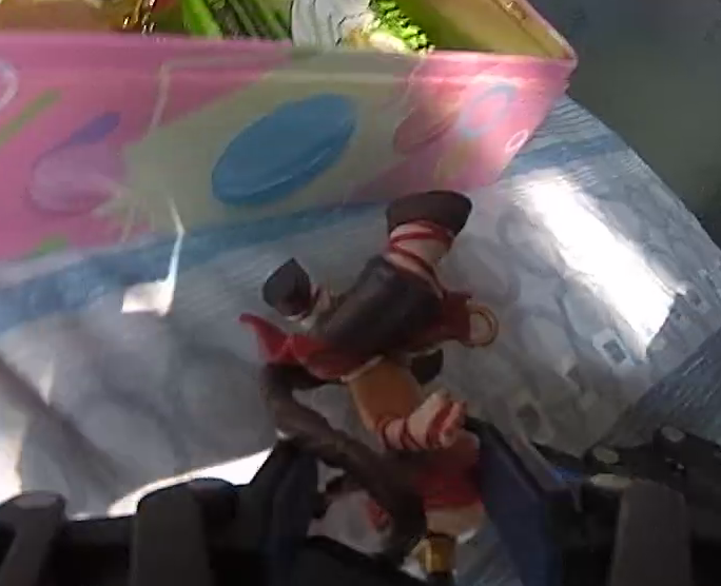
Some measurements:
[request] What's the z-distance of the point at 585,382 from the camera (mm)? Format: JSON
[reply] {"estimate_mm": 277}
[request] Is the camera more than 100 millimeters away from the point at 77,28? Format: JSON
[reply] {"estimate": true}
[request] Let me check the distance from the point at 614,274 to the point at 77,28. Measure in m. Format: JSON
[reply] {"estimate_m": 0.244}
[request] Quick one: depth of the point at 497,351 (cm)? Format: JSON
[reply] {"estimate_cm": 26.6}
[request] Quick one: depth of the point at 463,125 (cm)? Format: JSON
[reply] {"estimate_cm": 28.3}
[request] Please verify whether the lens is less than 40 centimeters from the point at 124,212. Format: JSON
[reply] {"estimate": true}
